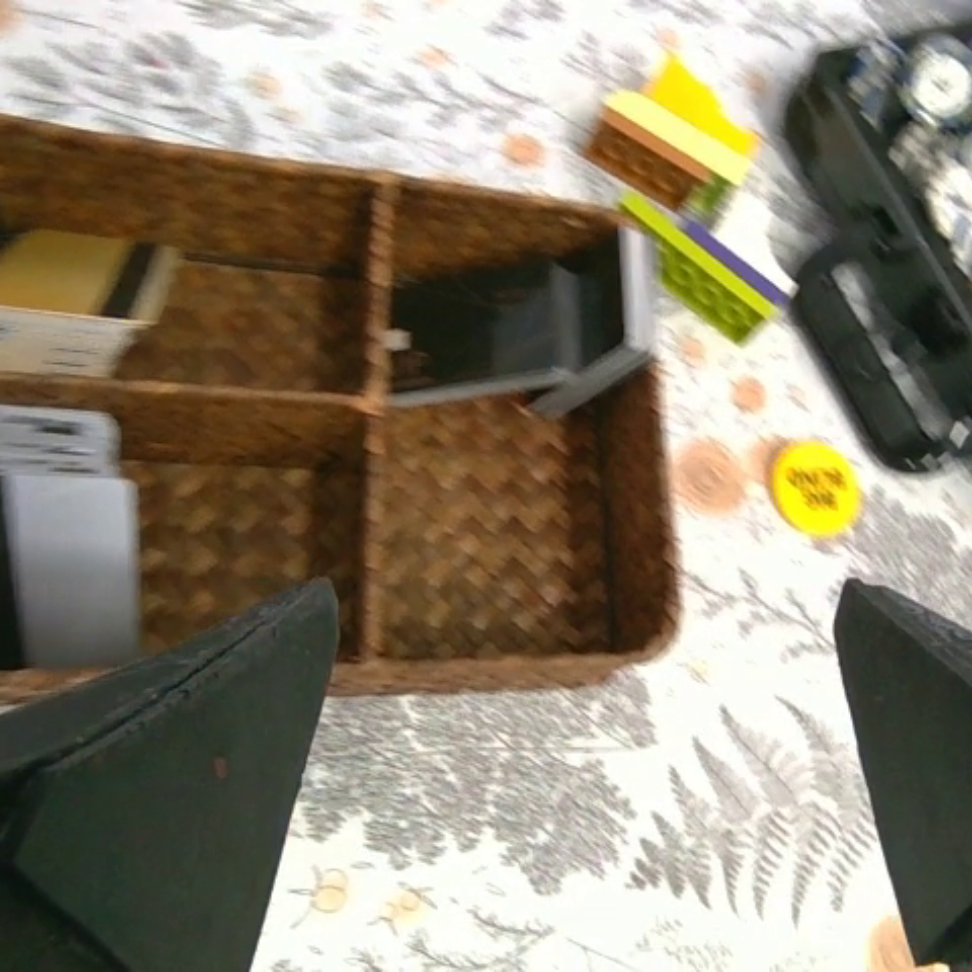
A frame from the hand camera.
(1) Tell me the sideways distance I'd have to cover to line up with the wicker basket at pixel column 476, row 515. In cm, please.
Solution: Left 5.4 centimeters.
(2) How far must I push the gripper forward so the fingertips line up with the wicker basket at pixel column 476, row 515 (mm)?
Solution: 160 millimeters.
